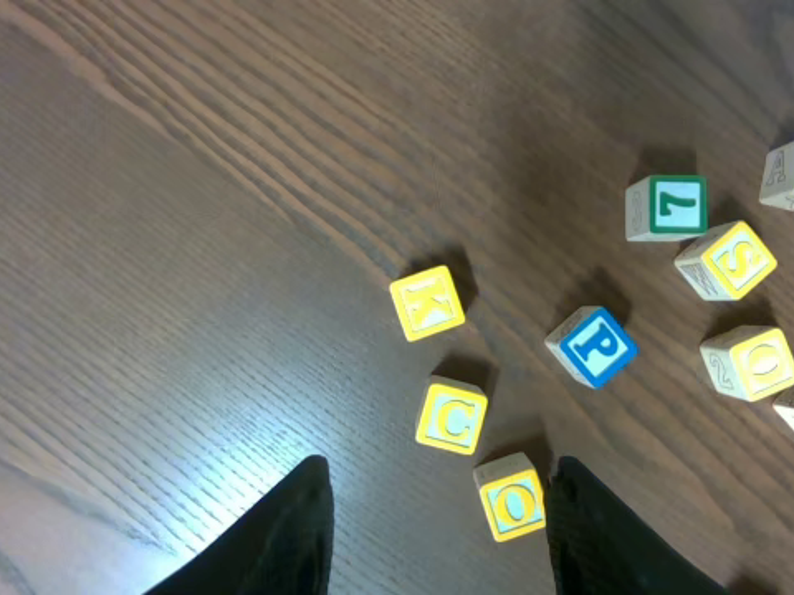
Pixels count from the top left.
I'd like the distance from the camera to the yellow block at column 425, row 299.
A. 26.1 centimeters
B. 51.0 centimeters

A

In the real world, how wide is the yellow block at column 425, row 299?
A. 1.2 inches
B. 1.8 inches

A

